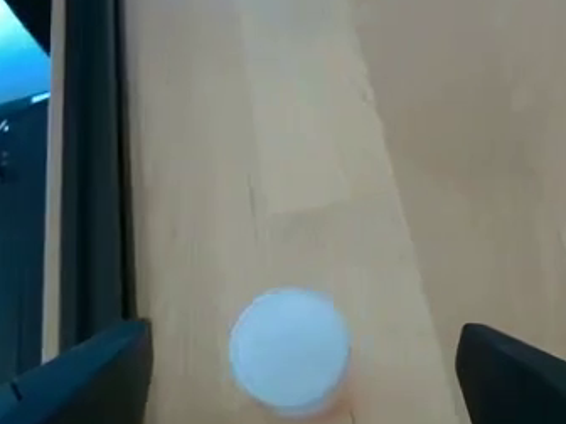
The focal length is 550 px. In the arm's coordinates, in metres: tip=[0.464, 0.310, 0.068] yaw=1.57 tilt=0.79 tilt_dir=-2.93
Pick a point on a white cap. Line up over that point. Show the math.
White cap: at (292, 349)
Spot straight below the gripper: (312, 355)
Gap right in the image ≈ -0.004 m
Gap up in the image ≈ 0.002 m
Image right, in the arm's axes = (cos(yaw), sin(yaw)) = (cos(1.57), sin(1.57)) = (0.001, 1.000)
Image up, in the arm's axes = (-sin(yaw), cos(yaw)) = (-1.000, 0.001)
Move = gap right × image right + gap up × image up = -0.004 × (0.001, 1.000) + 0.002 × (-1.000, 0.001) = (-0.002, -0.004) m
Target = tip + move = (0.464, 0.310) + (-0.002, -0.004) = (0.462, 0.306) m
Distance to move = √((-0.002)² + (-0.004)²) = 0.004 m
Already lined up (within 0.02 m)? 0.004 < 0.02, so yes
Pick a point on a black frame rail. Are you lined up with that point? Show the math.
Black frame rail: at (88, 197)
Spot straight below the gripper: (312, 355)
Gap right in the image ≈ -0.082 m
Gap up in the image ≈ 0.070 m
Image right, in the arm's axes = (cos(yaw), sin(yaw)) = (cos(1.57), sin(1.57)) = (0.001, 1.000)
Image up, in the arm's axes = (-sin(yaw), cos(yaw)) = (-1.000, 0.001)
Move = gap right × image right + gap up × image up = -0.082 × (0.001, 1.000) + 0.070 × (-1.000, 0.001) = (-0.070, -0.082) m
Target = tip + move = (0.464, 0.310) + (-0.070, -0.082) = (0.394, 0.228) m
Distance to move = √((-0.070)² + (-0.082)²) = 0.108 m
Lined up (within 0.02 m)? 0.108 ≥ 0.02, so no
